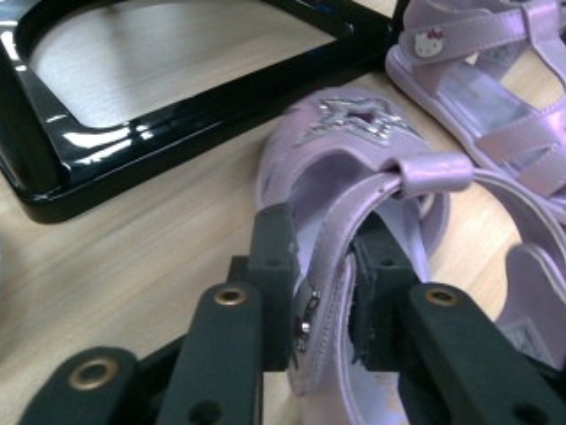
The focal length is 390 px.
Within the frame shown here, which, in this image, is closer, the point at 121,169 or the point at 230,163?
the point at 121,169

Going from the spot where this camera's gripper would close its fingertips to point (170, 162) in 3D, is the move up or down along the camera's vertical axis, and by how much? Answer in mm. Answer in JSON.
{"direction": "up", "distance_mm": 31}

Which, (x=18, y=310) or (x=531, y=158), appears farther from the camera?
(x=531, y=158)

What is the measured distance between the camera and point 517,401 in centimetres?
4.8

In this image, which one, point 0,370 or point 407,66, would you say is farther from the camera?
point 407,66

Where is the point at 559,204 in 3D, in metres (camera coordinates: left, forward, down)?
(-0.121, 0.168, -0.003)

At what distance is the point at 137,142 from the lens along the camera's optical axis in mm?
172

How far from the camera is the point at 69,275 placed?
0.142 metres

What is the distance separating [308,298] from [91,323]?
0.088m

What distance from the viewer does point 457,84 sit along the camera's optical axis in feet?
0.735

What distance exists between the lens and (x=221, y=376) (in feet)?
0.173

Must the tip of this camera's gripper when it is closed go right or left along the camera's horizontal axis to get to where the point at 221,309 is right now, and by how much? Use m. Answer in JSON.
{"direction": "left", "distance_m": 0.019}

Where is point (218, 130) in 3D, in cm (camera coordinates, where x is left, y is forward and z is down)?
(3.2, 18.9, -4.1)

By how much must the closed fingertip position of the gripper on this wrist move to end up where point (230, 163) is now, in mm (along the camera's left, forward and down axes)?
(34, 74, -31)

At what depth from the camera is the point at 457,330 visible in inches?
2.47

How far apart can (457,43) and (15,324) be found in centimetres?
22.5

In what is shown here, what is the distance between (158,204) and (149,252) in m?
0.025

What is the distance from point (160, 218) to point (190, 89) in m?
0.098

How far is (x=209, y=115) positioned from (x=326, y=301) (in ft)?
0.441

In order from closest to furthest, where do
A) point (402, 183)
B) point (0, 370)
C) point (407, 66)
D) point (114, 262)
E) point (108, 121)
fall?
point (402, 183) < point (0, 370) < point (114, 262) < point (108, 121) < point (407, 66)

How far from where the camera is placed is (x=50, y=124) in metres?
0.174

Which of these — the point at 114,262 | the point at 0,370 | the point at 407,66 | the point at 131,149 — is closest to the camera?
the point at 0,370

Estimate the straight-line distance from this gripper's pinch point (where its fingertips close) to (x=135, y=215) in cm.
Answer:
8.6

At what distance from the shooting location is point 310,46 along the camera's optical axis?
273 mm

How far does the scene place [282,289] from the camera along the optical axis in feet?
0.257

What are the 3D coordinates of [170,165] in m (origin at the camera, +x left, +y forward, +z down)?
(0.053, 0.180, -0.022)

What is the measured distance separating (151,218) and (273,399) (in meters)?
0.087
